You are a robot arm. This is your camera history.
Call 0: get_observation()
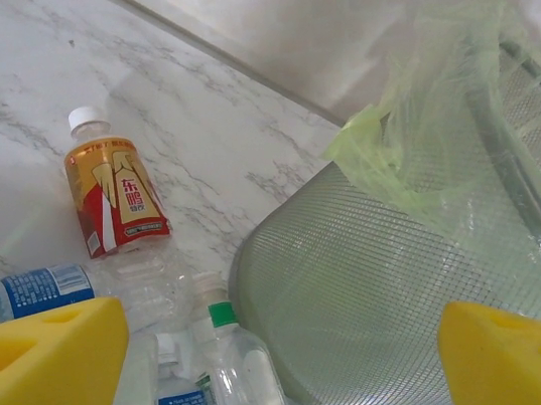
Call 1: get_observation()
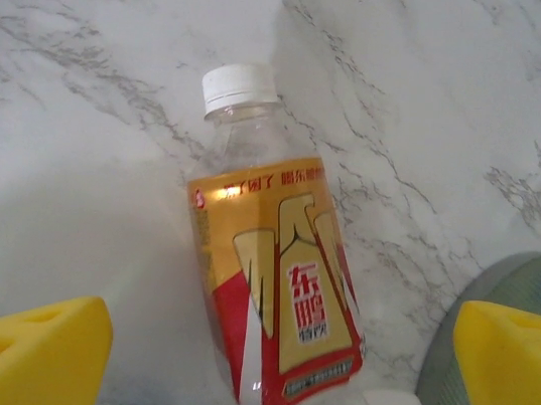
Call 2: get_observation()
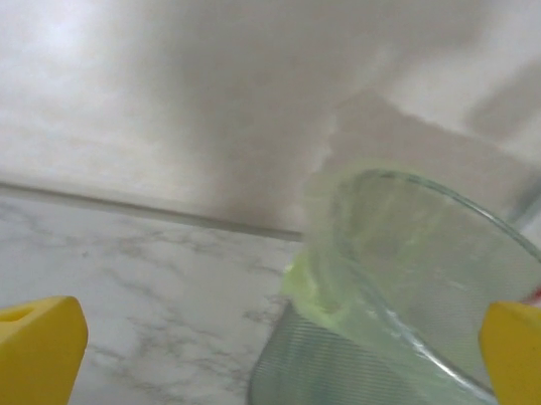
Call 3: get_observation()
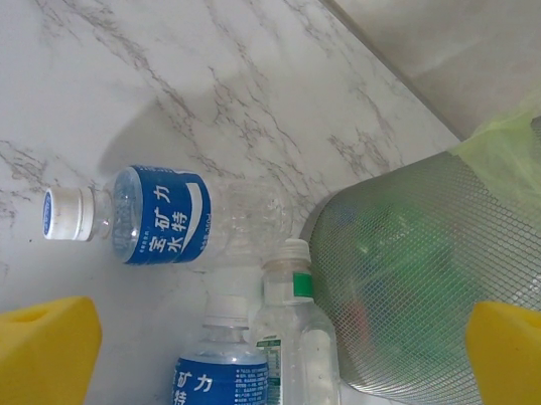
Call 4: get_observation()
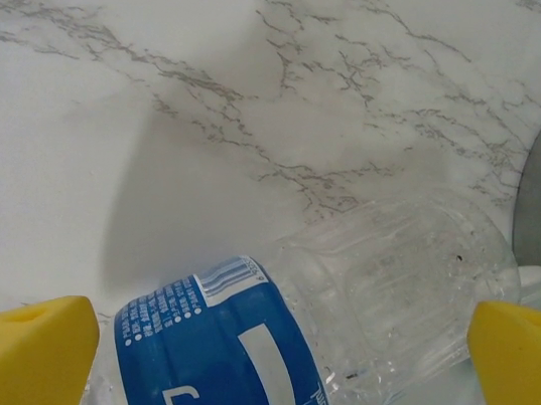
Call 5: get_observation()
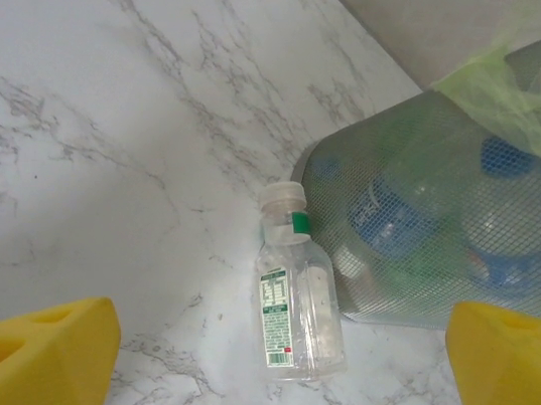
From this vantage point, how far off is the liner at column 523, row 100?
9.0 inches.
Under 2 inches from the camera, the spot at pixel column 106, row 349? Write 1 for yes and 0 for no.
0
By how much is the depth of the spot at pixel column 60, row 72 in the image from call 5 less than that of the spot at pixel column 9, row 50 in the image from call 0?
3.9 inches.
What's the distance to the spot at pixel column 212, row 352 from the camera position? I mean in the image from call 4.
3.9 inches.
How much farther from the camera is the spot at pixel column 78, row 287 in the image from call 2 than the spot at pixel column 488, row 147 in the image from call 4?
11.8 inches.
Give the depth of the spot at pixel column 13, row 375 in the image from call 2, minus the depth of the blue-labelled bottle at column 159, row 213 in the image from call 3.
-6.2 inches.
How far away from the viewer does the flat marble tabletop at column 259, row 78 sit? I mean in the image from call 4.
6.6 inches.
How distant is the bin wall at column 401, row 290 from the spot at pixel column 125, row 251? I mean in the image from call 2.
15.0 inches.
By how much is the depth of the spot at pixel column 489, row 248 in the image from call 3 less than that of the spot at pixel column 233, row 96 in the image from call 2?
13.0 inches.
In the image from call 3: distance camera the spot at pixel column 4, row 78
9.9 inches.
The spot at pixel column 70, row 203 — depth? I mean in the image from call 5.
10.0 inches.
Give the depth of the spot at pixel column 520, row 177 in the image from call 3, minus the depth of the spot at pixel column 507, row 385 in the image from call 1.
5.5 inches.
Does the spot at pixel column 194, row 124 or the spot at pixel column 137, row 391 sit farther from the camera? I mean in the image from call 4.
The spot at pixel column 194, row 124.
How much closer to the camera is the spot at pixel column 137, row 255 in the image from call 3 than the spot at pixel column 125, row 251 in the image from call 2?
13.1 inches.
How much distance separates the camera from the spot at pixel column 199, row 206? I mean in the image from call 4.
6.3 inches.
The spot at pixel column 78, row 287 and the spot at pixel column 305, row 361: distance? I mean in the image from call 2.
12.2 inches.
